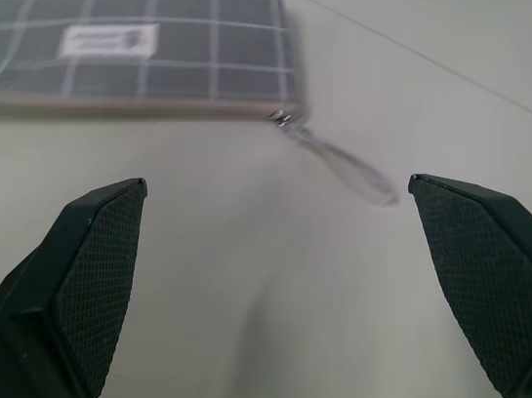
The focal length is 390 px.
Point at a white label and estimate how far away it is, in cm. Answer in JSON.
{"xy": [83, 41], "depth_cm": 22.8}
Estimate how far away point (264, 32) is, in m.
0.25
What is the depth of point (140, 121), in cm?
20.9
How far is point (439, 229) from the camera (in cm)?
8.7
